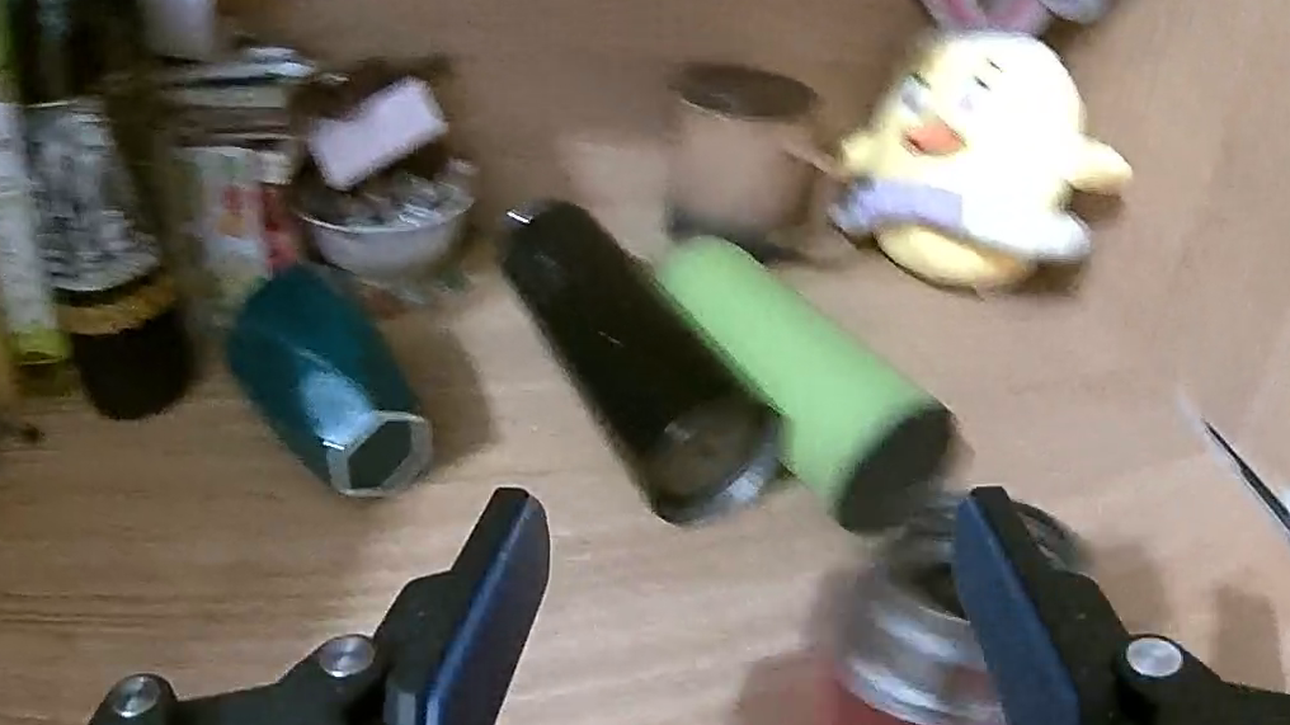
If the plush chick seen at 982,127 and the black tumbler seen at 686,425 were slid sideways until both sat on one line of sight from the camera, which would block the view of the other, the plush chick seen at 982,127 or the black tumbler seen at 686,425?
The black tumbler.
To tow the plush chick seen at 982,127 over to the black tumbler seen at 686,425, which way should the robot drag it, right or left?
Left.
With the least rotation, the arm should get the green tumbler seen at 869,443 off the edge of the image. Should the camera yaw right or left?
Left.
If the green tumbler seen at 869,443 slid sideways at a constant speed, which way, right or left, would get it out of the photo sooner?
Right.
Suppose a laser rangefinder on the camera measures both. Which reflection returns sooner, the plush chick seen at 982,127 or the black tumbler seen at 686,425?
The black tumbler.
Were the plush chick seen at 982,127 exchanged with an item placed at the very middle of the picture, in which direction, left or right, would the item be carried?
Right.
